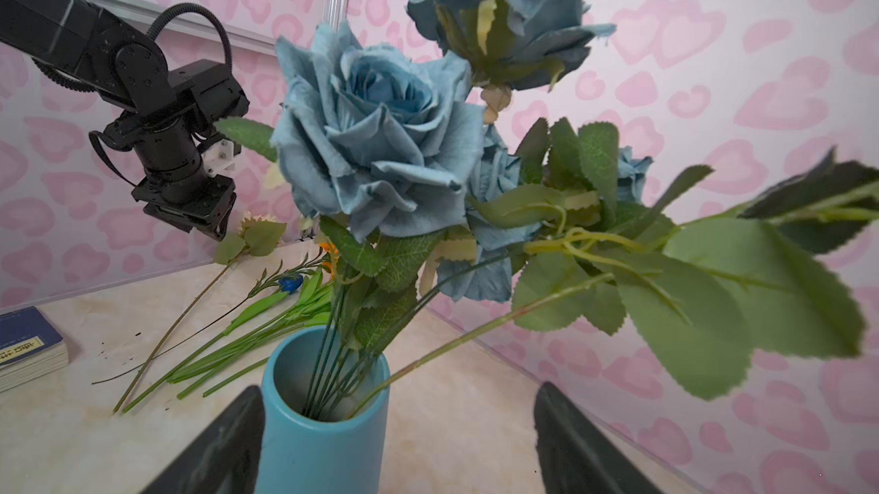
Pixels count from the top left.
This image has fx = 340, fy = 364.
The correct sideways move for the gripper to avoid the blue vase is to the right.
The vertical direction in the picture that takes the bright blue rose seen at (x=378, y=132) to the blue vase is down.
